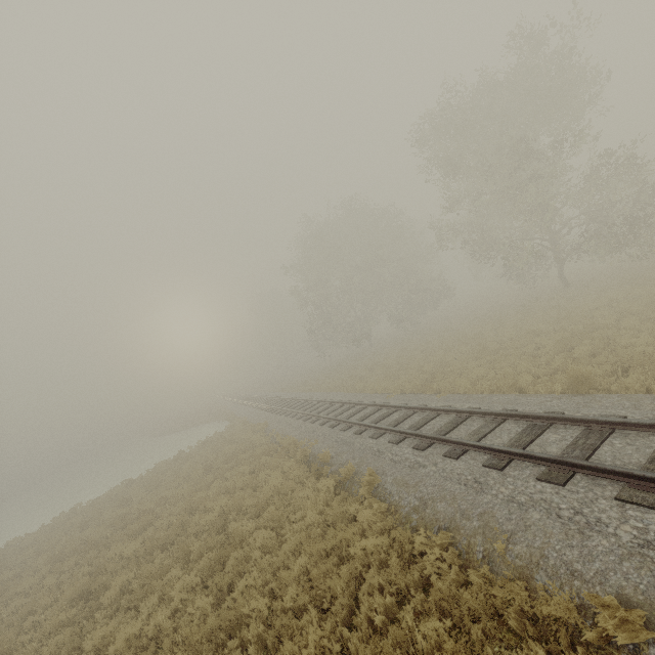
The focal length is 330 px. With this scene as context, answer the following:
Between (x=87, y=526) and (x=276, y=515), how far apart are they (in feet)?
48.1

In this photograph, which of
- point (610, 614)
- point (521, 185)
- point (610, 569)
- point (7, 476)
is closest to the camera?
point (610, 614)

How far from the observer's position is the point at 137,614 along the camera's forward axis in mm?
8305

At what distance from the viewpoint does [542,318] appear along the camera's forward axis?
18391 mm

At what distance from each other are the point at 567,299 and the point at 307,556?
843 inches

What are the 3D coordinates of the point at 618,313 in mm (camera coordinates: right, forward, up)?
(12343, 13883, 586)

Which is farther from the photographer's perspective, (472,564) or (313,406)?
(313,406)

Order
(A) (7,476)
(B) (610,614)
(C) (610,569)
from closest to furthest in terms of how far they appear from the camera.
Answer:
1. (B) (610,614)
2. (C) (610,569)
3. (A) (7,476)

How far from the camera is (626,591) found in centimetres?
391

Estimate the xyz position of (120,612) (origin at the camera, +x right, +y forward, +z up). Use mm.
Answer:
(-5596, 8844, -7697)

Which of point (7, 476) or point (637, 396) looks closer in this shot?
point (637, 396)

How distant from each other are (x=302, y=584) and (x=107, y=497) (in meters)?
21.5

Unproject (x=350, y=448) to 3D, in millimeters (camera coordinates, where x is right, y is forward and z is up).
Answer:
(826, 11750, -4351)

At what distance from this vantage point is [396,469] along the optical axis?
895 cm

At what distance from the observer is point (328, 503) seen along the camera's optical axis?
9.51 meters

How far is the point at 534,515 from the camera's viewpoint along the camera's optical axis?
5508 mm

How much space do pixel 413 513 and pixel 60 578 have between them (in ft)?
44.4

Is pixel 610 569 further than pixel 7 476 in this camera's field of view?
No

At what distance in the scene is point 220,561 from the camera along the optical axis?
8422mm

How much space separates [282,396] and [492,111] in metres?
27.0
